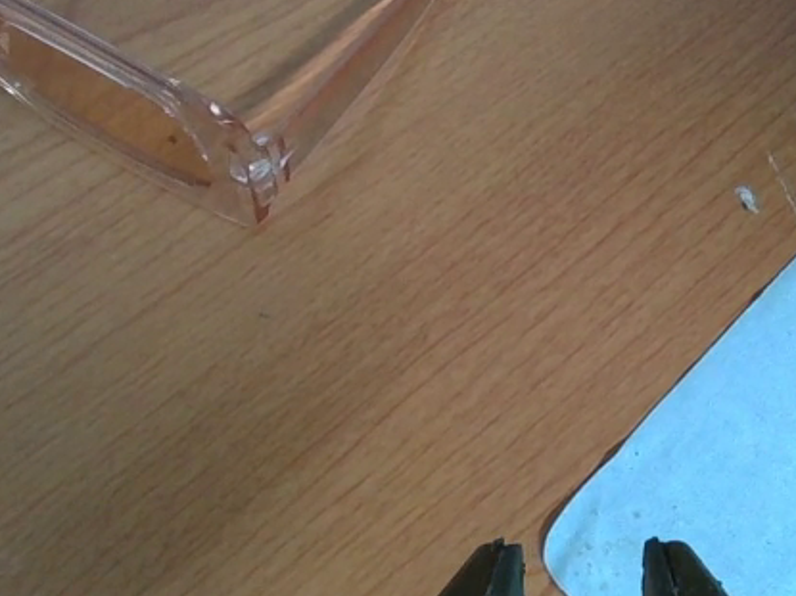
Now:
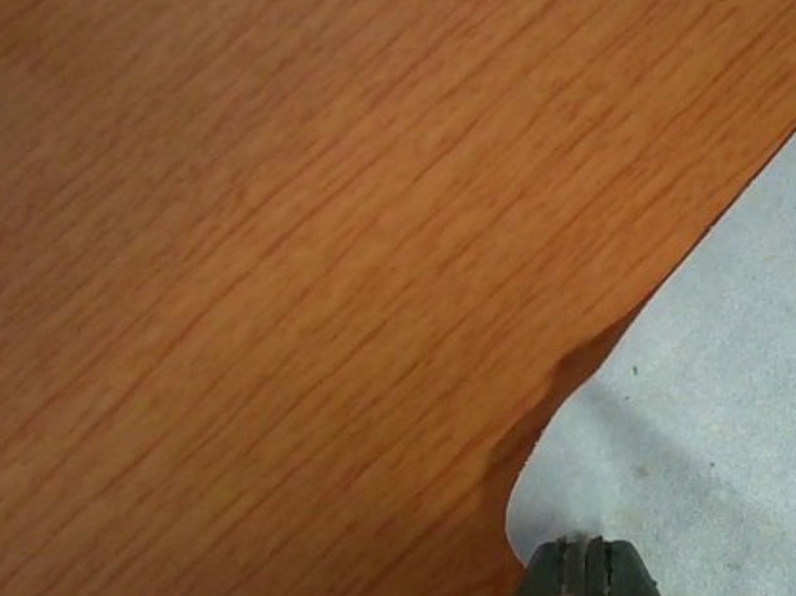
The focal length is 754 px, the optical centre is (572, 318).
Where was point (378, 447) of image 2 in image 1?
[493, 486]
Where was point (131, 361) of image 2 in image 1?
[356, 427]
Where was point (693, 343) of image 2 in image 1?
[671, 437]
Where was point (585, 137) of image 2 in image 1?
[617, 317]
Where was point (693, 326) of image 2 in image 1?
[671, 427]
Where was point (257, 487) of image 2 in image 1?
[423, 505]
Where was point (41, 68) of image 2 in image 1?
[318, 258]
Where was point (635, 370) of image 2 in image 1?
[637, 453]
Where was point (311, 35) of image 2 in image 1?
[469, 250]
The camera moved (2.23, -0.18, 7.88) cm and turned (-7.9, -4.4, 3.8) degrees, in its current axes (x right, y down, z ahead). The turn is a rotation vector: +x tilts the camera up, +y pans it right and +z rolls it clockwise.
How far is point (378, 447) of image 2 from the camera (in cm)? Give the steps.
Match in image 1: (493, 486)
Lens distortion: small
With the camera's turn undone = (493, 486) rotated by (7.9, 4.4, -3.8) degrees = (560, 382)
Disparity in x = 560 - 378 = 182 px
Pixels from centre = 560 - 572 = -12 px
Depth = (focal length * move right - pixels from centre * move ahead) / disparity = (754 * 2.23 - (-12) * 7.88) / 182 = (1681.42 - (-94.56)) / 182 = 1775.98 / 182 = 9.8 cm
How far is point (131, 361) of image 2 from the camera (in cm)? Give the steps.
Match in image 1: (356, 427)
Lens distortion: small
With the camera's turn undone = (356, 427) rotated by (7.9, 4.4, -3.8) degrees = (424, 333)
Disparity in x = 424 - 131 = 293 px
Pixels from centre = 424 - 572 = -148 px
Depth = (focal length * move right - pixels from centre * move ahead) / disparity = (754 * 2.23 - (-148) * 7.88) / 293 = (1681.42 - (-1166.24)) / 293 = 2847.66 / 293 = 9.7 cm
